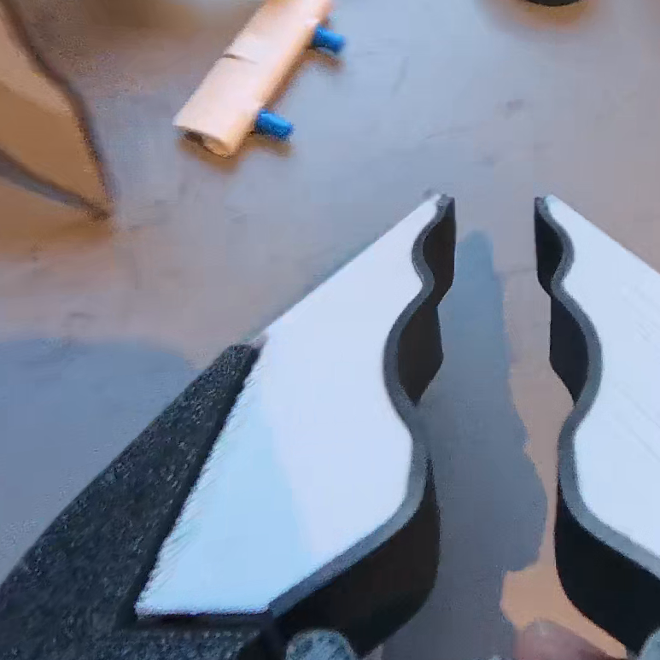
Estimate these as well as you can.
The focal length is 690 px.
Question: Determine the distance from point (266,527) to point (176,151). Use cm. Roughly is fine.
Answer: The distance is about 12 cm.

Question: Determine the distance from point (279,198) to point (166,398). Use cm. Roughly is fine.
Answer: The distance is about 5 cm.

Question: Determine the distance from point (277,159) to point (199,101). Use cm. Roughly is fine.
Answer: The distance is about 2 cm.

